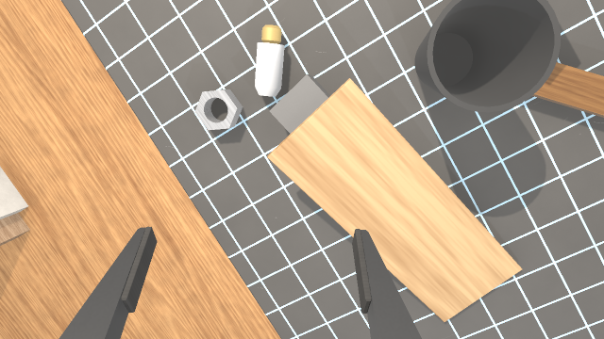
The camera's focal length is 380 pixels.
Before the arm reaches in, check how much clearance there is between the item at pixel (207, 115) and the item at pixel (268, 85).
2.0 centimetres
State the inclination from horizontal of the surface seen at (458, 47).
0 deg
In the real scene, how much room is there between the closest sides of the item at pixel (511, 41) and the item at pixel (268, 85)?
10.3 centimetres
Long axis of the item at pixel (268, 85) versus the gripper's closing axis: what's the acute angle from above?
86 deg
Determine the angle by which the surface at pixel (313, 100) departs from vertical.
90 deg
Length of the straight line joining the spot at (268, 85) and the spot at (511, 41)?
17.0 centimetres
